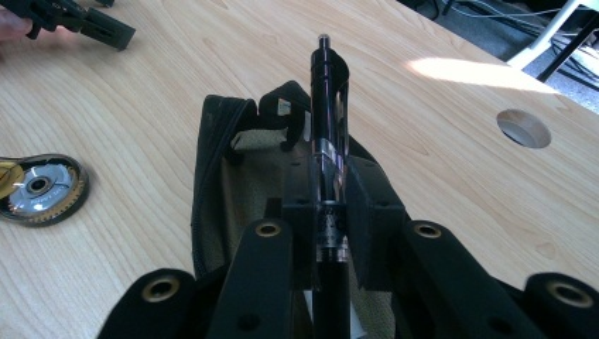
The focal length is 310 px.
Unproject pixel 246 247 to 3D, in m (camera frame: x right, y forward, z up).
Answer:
(-0.011, 0.067, -0.017)

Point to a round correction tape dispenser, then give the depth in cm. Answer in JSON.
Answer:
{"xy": [38, 187], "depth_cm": 19.3}

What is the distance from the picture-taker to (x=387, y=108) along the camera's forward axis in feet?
0.929

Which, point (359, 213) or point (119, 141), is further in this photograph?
point (119, 141)

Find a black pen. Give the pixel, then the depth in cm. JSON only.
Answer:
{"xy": [328, 91], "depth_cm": 14.5}

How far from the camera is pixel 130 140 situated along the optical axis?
0.236 m

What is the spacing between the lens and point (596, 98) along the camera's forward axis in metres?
1.246

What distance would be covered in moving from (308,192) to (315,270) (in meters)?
0.021

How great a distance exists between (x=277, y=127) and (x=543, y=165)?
23.0 cm

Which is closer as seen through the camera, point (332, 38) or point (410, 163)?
point (410, 163)

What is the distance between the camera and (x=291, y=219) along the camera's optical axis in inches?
3.10

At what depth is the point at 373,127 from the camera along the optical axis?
0.268m

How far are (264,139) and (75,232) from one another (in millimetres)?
141

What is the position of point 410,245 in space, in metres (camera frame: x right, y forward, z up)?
(0.025, 0.068, -0.017)

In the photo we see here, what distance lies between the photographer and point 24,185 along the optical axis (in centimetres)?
19.2

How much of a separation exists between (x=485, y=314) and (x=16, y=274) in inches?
9.18

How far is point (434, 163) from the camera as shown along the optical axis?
0.252m

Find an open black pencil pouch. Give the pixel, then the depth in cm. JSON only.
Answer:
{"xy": [215, 170], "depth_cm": 14.6}

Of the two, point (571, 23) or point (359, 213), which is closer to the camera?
point (359, 213)

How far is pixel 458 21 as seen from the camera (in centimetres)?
152.5
